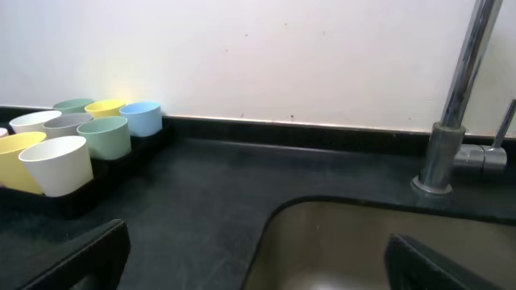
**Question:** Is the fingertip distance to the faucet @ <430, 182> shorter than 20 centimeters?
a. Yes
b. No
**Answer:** b.

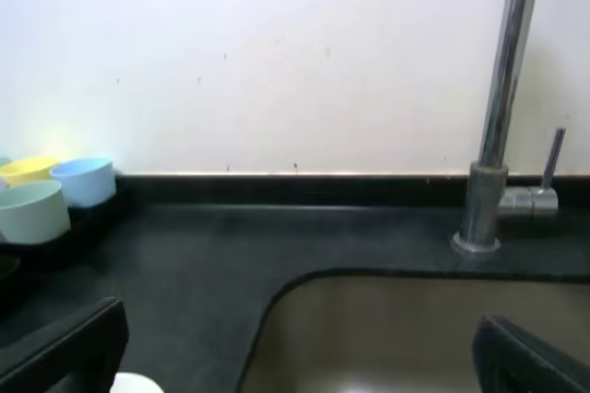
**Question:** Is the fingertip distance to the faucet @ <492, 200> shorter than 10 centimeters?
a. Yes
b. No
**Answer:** b.

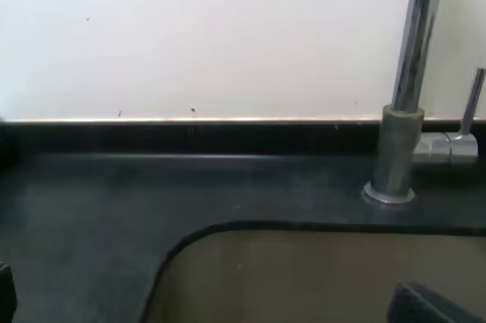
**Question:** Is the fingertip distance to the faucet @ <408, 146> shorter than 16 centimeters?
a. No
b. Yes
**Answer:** a.

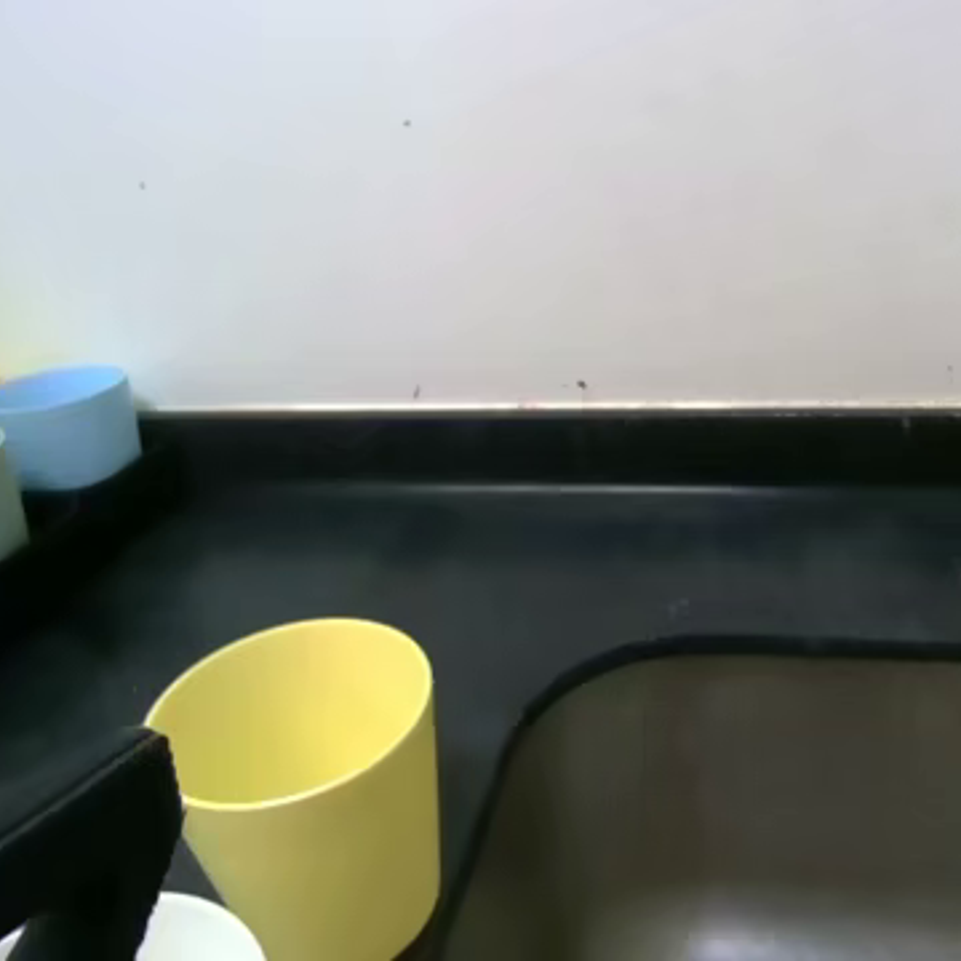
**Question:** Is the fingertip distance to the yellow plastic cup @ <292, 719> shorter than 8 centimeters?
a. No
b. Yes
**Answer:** a.

